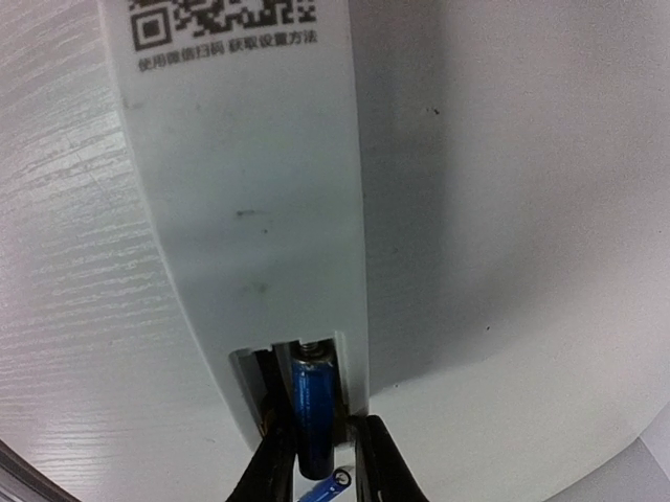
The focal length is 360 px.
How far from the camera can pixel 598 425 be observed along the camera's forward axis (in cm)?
25.0

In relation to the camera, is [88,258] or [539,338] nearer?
[88,258]

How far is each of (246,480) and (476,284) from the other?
82 millimetres

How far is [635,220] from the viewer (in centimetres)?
10.8

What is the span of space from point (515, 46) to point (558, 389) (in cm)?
18.2

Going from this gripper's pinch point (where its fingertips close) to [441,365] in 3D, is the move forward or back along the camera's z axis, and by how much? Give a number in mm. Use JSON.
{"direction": "forward", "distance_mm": 27}

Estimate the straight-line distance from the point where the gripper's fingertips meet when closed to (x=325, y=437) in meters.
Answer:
0.008

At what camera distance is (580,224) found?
10.0 centimetres

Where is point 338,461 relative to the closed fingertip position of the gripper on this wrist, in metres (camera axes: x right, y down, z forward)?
(0.006, 0.043, 0.051)

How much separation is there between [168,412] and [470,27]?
140 millimetres

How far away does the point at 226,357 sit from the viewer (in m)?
0.069

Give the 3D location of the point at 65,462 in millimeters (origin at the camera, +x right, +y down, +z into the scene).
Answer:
(-122, 98, 116)

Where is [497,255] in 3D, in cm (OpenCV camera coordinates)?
(5.0, 0.1, 9.8)

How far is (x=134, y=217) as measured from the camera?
0.070 meters

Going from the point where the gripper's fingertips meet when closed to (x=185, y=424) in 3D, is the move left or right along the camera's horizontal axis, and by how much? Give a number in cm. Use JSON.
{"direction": "left", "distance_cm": 4.9}

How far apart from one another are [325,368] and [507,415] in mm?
141

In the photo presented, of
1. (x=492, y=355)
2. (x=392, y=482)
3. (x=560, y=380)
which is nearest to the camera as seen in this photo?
(x=392, y=482)

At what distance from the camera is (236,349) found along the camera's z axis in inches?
2.70

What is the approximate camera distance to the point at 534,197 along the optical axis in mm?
90

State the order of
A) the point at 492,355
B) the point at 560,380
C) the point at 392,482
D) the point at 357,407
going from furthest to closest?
1. the point at 560,380
2. the point at 492,355
3. the point at 357,407
4. the point at 392,482

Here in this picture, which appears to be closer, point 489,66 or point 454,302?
point 489,66

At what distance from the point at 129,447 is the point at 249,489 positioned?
8.8cm

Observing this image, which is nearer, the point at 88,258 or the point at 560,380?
the point at 88,258

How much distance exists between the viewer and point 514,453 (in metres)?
0.206

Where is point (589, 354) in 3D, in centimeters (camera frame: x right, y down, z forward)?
(14.1, 5.5, 15.3)

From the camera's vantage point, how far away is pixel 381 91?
0.223ft

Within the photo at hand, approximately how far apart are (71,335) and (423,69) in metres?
0.112
